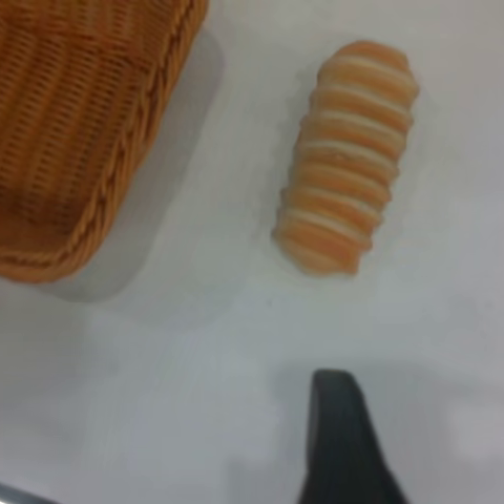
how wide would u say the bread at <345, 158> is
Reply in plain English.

It measures about 62 mm.

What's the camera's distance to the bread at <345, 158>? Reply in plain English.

Depth: 371 mm.

